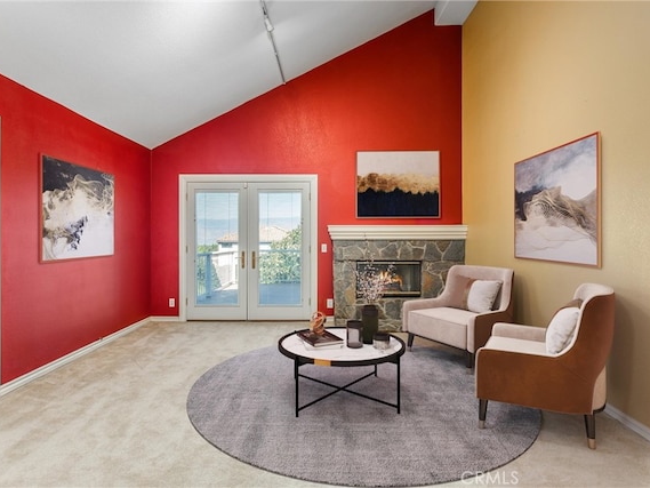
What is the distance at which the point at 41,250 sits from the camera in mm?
3301

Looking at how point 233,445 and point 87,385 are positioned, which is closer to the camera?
point 233,445

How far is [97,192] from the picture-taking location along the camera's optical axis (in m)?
4.11

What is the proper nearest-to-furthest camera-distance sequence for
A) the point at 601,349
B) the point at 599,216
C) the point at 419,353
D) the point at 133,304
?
1. the point at 601,349
2. the point at 599,216
3. the point at 419,353
4. the point at 133,304

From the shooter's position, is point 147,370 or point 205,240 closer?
point 147,370

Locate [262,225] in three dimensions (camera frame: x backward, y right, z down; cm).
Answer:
(-526, -92, -27)

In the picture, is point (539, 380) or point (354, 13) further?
point (354, 13)

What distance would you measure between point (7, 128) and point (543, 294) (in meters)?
4.84

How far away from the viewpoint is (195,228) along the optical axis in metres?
5.30

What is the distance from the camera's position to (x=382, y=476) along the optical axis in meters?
1.87

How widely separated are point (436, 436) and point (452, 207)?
3574 mm

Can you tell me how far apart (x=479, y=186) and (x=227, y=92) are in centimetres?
349

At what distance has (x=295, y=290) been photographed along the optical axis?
5302 mm

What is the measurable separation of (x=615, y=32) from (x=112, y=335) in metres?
5.65

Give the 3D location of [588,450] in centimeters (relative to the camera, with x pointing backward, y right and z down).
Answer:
(-209, 156, 122)

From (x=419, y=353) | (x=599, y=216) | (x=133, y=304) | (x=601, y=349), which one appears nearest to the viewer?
(x=601, y=349)

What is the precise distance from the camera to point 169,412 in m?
2.59

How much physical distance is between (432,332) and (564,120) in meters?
2.26

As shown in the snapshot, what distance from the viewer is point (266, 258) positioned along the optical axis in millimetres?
5278

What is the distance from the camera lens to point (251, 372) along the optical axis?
132 inches

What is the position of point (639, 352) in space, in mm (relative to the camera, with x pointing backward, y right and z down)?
(-2255, 2009, 693)

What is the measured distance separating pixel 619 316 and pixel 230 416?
2756mm

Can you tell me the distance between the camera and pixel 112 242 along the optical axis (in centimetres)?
443
